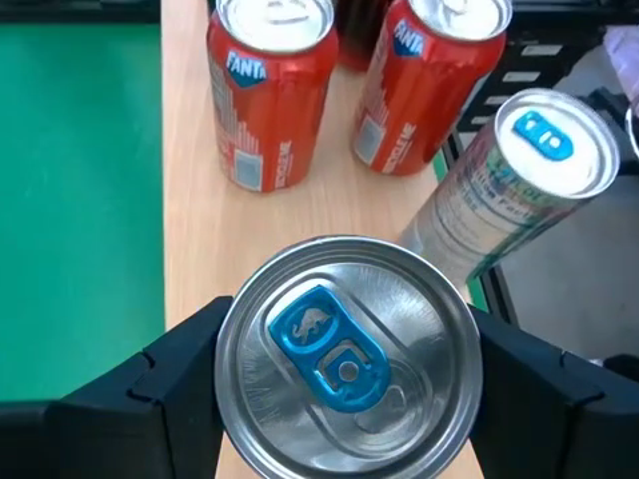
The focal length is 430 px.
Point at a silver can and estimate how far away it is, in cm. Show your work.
Location: (536, 166)
Edge pixels: (466, 150), (551, 225)
Size in the image = sqrt((551 - 466)**2 + (225 - 150)**2) = 113 px
Actual size ~ 4.8 cm
Distance from the camera = focal length * actual size / size in the image = 430 * 4.8 / 113 = 18.3 cm
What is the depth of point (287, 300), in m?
0.091
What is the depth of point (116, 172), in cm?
34.3
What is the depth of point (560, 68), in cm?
52.3
